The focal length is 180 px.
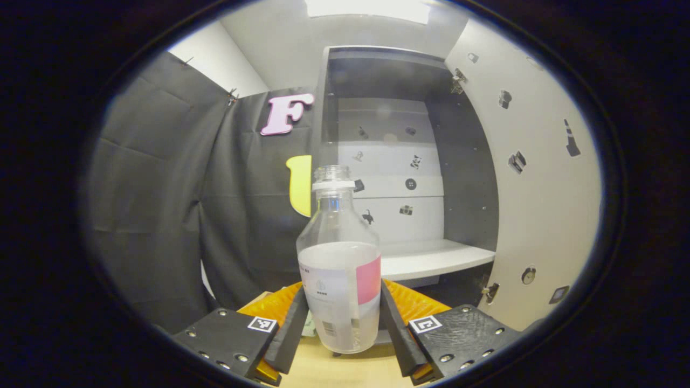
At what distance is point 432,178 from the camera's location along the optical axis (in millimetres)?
580

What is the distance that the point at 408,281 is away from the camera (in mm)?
510

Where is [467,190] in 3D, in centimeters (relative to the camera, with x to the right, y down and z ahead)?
(36.1, -1.8, 40.9)

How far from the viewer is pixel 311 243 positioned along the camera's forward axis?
105 mm

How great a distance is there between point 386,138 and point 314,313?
65.6cm

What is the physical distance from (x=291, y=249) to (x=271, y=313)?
733 mm

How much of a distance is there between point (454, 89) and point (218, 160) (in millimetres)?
1208

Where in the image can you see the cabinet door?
(539, 178)

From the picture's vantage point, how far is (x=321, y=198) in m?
0.12

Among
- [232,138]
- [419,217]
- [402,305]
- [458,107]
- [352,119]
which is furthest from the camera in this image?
[232,138]

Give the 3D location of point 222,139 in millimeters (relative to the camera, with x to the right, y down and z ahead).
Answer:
(-781, -415, 856)

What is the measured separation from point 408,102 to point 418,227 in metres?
0.62

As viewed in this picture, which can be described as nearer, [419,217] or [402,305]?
[402,305]

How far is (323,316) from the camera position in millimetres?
95

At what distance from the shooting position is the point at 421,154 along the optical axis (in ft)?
1.96

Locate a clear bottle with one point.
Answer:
(339, 259)

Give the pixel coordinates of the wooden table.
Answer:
[345, 372]

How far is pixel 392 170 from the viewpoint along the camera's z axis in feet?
1.96

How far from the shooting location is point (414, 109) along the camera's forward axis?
63.3cm

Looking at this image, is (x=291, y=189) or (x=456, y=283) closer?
(x=456, y=283)
